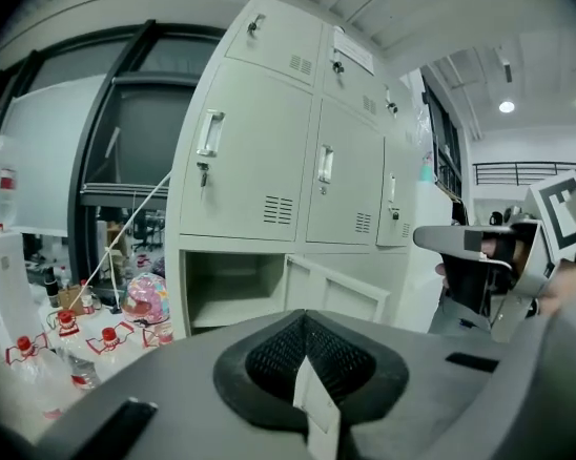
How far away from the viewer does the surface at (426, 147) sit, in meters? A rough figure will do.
0.66 m
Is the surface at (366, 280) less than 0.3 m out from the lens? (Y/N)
N
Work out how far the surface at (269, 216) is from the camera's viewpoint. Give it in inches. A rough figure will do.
14 in
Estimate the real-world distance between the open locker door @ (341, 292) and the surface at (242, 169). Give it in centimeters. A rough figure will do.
32 cm
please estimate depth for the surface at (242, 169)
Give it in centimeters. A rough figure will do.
33 cm
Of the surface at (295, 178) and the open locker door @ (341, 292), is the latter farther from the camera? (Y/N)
N
